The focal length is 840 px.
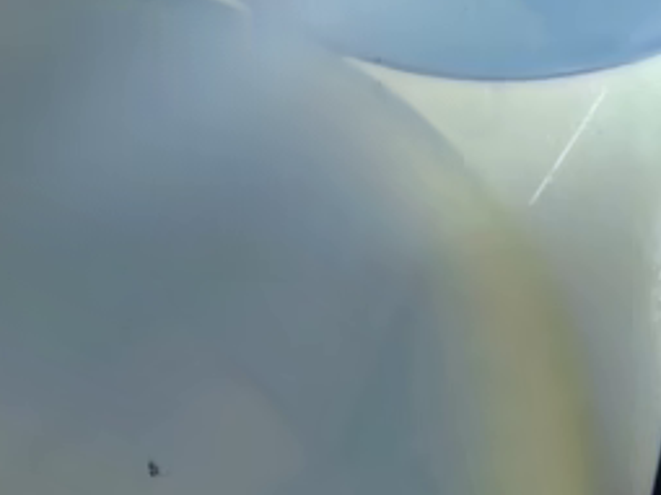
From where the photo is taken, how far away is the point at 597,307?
7.6cm

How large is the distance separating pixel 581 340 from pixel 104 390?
0.144ft

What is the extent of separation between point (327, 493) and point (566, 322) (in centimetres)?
2.8

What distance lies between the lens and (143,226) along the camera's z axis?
0.073 m

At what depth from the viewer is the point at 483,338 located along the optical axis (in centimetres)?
7.6

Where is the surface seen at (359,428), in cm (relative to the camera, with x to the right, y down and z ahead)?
(0.3, 1.7, 7.8)

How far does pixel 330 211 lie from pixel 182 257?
0.044ft

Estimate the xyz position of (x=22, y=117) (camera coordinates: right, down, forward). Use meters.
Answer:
(-0.026, -0.011, 0.070)

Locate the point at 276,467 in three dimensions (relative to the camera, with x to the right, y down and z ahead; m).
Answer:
(-0.005, 0.021, 0.079)

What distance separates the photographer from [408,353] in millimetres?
76

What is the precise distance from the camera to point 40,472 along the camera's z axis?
79mm

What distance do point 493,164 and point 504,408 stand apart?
0.075ft

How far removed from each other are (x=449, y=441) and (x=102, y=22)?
48 millimetres

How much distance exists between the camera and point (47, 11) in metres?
0.067

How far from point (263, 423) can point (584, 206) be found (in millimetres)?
35

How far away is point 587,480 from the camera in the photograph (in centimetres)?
8.1

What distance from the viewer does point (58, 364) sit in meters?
0.076

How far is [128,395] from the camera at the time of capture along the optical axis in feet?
0.253
